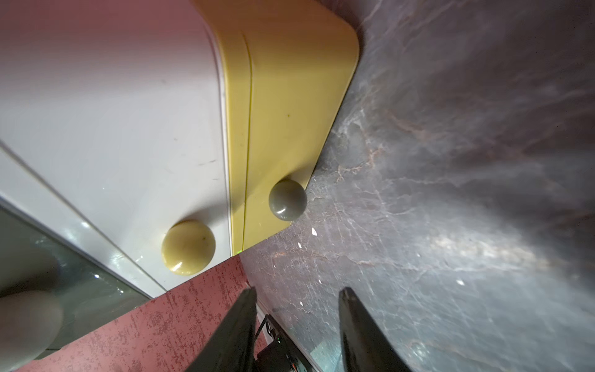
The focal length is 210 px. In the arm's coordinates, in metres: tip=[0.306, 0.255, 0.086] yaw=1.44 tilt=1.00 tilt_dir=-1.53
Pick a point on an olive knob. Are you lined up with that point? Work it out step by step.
Olive knob: at (288, 200)
Going straight down, the gripper lands at: (394, 232)
Error right in the picture ≈ -0.056 m
Error up in the picture ≈ 0.004 m
Picture right, in the arm's axes = (cos(yaw), sin(yaw)) = (cos(1.44), sin(1.44)) = (0.130, 0.991)
Picture up, in the arm's axes = (-sin(yaw), cos(yaw)) = (-0.991, 0.130)
Move = error right × picture right + error up × picture up = -0.056 × (0.130, 0.991) + 0.004 × (-0.991, 0.130) = (-0.011, -0.055) m
New position = tip + move = (0.306, 0.255) + (-0.011, -0.055) = (0.295, 0.200) m
Distance to move = √((-0.011)² + (-0.055)²) = 0.056 m
Lined up (within 0.02 m)? 0.056 ≥ 0.02, so no
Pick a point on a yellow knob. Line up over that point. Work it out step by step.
Yellow knob: at (188, 247)
Going straight down, the gripper lands at: (394, 232)
Error right in the picture ≈ -0.051 m
Error up in the picture ≈ 0.005 m, ignoring height (the point only appears below the landing spot because of the viewpoint)
Picture right, in the arm's axes = (cos(yaw), sin(yaw)) = (cos(1.44), sin(1.44)) = (0.130, 0.991)
Picture up, in the arm's axes = (-sin(yaw), cos(yaw)) = (-0.991, 0.130)
Move = error right × picture right + error up × picture up = -0.051 × (0.130, 0.991) + 0.005 × (-0.991, 0.130) = (-0.012, -0.050) m
New position = tip + move = (0.306, 0.255) + (-0.012, -0.050) = (0.294, 0.205) m
Distance to move = √((-0.012)² + (-0.050)²) = 0.051 m
Lined up before the move (within 0.02 m)? 0.051 ≥ 0.02, so no
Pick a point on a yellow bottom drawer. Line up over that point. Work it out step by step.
Yellow bottom drawer: at (289, 96)
Going straight down, the gripper lands at: (394, 232)
Error right in the picture ≈ -0.046 m
Error up in the picture ≈ 0.071 m
Picture right, in the arm's axes = (cos(yaw), sin(yaw)) = (cos(1.44), sin(1.44)) = (0.130, 0.991)
Picture up, in the arm's axes = (-sin(yaw), cos(yaw)) = (-0.991, 0.130)
Move = error right × picture right + error up × picture up = -0.046 × (0.130, 0.991) + 0.071 × (-0.991, 0.130) = (-0.076, -0.036) m
New position = tip + move = (0.306, 0.255) + (-0.076, -0.036) = (0.230, 0.219) m
Distance to move = √((-0.076)² + (-0.036)²) = 0.084 m
Lined up before the move (within 0.02 m)? 0.084 ≥ 0.02, so no
